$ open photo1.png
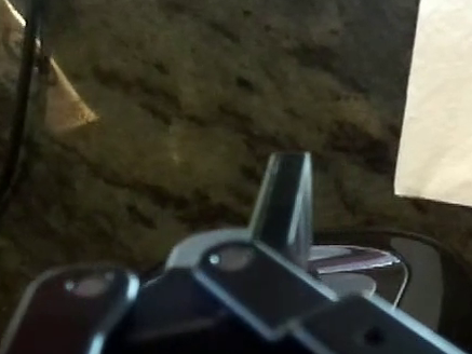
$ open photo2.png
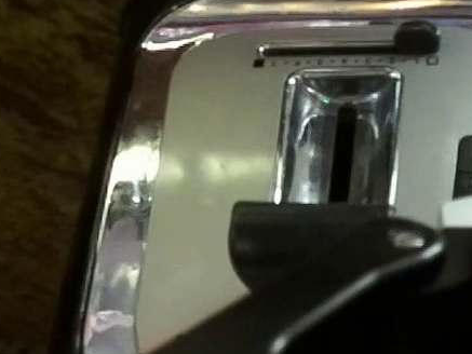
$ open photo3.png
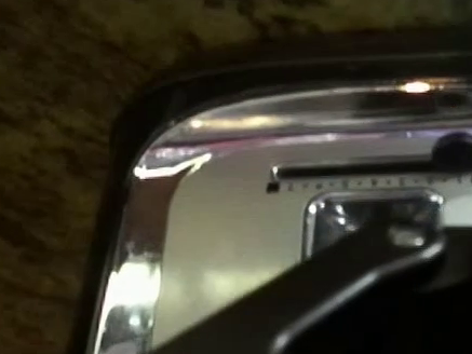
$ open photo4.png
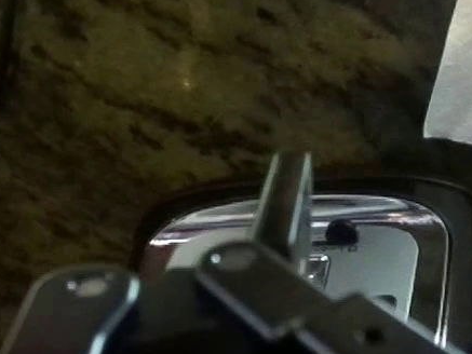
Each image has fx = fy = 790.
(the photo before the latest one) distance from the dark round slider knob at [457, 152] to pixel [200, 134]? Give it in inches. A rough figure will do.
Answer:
Just about 3 inches.
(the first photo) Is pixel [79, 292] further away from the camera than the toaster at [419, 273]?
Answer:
no
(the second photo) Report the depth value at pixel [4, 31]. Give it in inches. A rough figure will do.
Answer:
Close to 13 inches.
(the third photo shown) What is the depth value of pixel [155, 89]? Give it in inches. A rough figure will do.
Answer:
Pixel [155, 89] sits about 9 inches away.
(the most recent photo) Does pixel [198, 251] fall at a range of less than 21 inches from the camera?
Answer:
yes
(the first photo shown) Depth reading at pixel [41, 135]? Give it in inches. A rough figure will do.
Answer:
17 inches from the camera.
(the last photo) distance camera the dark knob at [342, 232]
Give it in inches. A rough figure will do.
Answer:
The depth is 13 inches.
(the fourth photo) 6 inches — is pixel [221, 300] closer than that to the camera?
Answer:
yes
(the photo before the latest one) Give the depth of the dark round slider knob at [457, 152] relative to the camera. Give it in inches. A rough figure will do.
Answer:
Its depth is about 8 inches.
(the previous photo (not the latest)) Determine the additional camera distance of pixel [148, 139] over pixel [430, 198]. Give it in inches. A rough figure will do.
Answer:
Something like 1 inch.
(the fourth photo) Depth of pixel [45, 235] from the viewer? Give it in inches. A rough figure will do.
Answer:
About 17 inches from the camera.
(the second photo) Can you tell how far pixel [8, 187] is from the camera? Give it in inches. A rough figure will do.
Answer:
Estimated at 17 inches.
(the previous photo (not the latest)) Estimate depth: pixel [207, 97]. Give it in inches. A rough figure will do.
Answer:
Maybe 9 inches.
